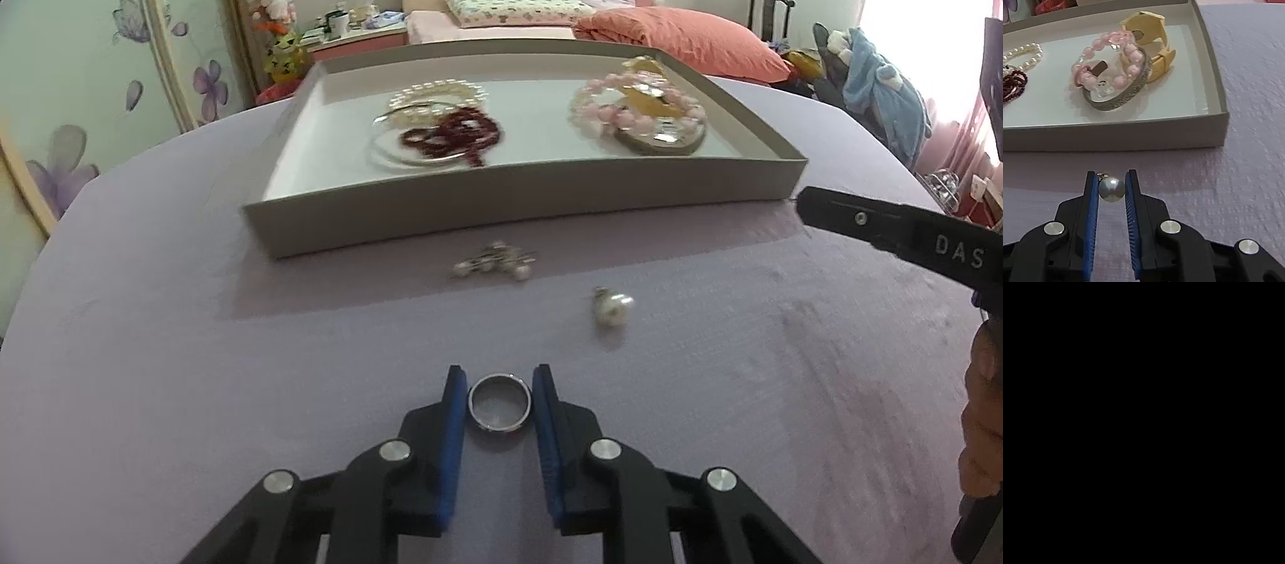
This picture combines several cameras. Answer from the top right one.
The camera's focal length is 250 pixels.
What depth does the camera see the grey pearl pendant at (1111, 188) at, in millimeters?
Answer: 125 mm
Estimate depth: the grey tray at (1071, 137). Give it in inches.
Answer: 6.7 in
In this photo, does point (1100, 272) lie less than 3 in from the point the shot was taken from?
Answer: no
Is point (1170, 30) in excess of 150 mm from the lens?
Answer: yes
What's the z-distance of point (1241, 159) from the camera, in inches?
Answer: 6.6 in
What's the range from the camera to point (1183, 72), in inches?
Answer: 9.0 in
